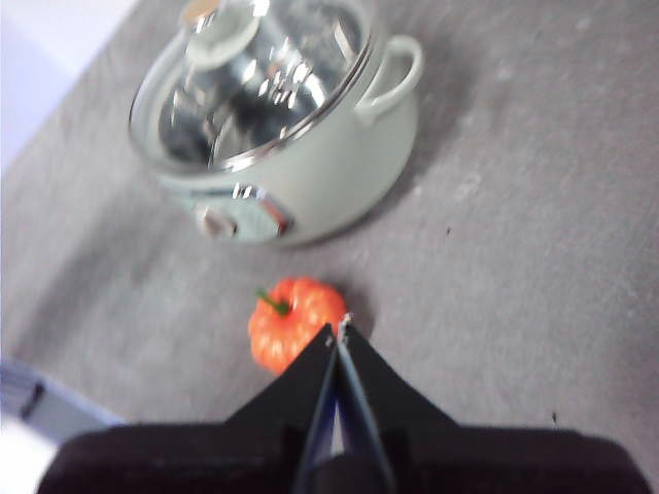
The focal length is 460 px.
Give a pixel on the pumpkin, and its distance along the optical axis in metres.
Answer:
(292, 321), 0.357 metres

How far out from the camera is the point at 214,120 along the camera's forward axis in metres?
0.492

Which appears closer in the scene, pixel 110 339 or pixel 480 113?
pixel 480 113

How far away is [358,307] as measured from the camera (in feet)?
1.309

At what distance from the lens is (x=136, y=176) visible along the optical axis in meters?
0.623

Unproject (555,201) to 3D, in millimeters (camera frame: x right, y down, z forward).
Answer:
(175, -36, 376)

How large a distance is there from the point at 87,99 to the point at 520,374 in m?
0.802

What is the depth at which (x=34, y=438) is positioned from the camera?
0.465 m

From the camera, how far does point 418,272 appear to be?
393mm

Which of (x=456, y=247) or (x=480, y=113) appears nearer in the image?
(x=456, y=247)

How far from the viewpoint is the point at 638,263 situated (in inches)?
12.95

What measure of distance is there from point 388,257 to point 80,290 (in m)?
0.377

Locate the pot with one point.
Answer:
[284, 124]

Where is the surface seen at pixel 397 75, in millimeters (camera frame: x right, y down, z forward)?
(48, -135, 369)

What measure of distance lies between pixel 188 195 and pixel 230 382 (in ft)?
0.555

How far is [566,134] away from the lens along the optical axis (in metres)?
0.402

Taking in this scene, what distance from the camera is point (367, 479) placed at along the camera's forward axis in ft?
0.241

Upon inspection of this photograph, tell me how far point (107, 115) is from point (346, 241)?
0.518m

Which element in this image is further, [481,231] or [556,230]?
[481,231]
